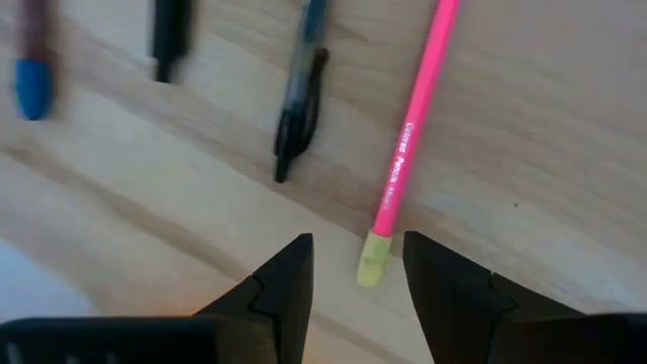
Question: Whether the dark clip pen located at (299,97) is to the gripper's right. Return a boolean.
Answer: False

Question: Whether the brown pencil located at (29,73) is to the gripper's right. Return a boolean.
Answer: False

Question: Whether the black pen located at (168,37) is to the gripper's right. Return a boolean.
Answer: False

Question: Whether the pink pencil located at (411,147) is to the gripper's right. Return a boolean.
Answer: True

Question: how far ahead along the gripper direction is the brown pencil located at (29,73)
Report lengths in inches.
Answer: About 1.9 inches along the axis.

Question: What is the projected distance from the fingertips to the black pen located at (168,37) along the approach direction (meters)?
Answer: The black pen located at (168,37) is 0.047 meters ahead.

